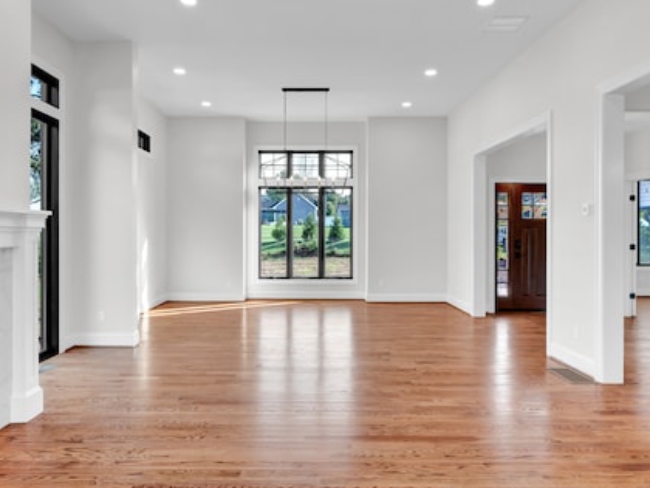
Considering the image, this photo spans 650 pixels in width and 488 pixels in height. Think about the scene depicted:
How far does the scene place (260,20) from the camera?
4690 mm

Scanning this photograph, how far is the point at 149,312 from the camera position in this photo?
7592 millimetres

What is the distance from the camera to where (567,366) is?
4677 millimetres

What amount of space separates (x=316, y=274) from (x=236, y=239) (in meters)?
1.63

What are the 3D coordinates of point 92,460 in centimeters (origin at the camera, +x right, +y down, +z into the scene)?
(-122, 113, 264)

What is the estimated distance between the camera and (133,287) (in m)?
5.31

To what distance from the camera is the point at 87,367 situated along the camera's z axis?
446 cm

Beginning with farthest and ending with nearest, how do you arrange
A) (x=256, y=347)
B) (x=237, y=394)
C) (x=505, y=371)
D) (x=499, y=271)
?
1. (x=499, y=271)
2. (x=256, y=347)
3. (x=505, y=371)
4. (x=237, y=394)

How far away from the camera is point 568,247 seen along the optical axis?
4.73 metres

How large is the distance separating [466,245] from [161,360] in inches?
194

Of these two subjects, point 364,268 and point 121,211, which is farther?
point 364,268

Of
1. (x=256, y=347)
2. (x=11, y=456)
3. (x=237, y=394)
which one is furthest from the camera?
(x=256, y=347)

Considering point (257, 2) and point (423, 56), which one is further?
point (423, 56)

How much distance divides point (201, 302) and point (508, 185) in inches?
213

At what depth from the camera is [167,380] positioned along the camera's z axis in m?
4.11

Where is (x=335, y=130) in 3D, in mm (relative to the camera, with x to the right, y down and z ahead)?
(172, -2058, 9219)

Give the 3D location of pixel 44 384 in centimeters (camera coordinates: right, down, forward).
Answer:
(-222, 111, 395)

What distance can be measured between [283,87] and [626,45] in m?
4.22

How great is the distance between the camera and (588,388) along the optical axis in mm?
4043

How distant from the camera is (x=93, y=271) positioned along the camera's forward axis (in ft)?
17.2

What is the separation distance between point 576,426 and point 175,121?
763cm

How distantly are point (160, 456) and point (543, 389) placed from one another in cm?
285

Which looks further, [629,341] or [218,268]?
[218,268]
